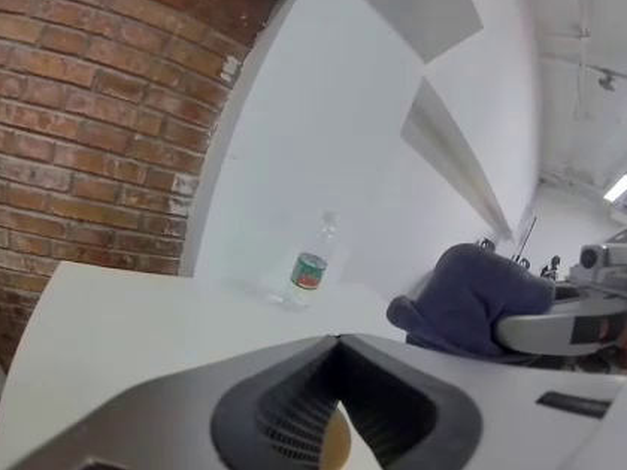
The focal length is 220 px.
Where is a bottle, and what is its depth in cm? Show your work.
Position in the image: (311, 264)
Edge pixels: (295, 306), (331, 211)
Size in pixels = √((331 − 295)² + (306 − 211)²) = 102 px
True size ≈ 20.9 cm
Distance = focal length × true size ÷ size in pixels = 220 × 20.9 ÷ 102 = 45.1 cm
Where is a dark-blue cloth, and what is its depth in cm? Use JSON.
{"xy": [473, 288], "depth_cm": 12.5}
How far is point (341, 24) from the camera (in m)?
0.371
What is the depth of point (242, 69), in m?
0.450
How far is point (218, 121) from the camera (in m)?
0.483
